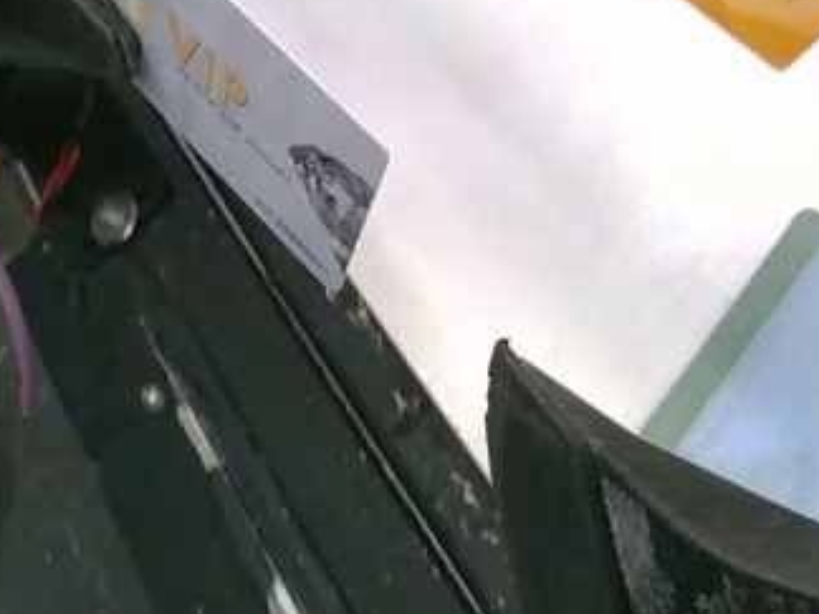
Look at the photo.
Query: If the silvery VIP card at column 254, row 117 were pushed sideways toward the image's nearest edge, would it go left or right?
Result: left
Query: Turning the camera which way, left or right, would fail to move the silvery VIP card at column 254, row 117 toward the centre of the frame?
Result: right
